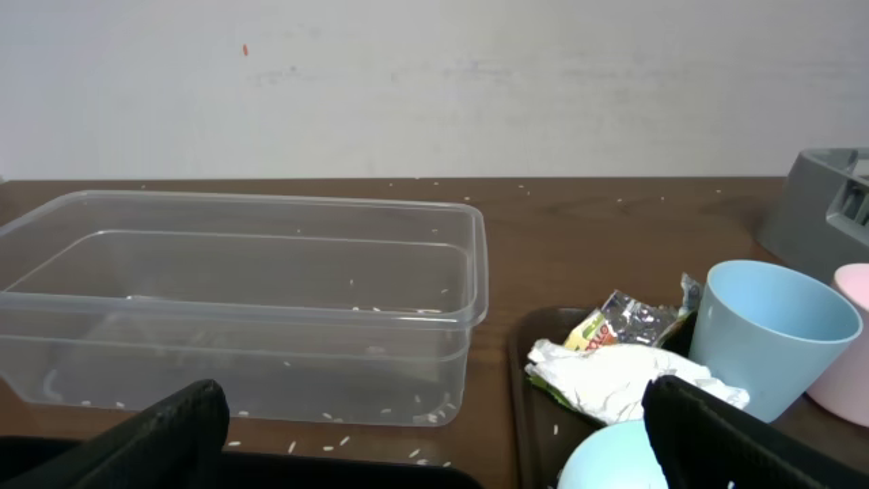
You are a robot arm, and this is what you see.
* **TCP approach distance the small light-blue cup @ x=782, y=348:** 11.4 centimetres
* **the small light-blue cup @ x=782, y=348 left-right relation to gripper:** right
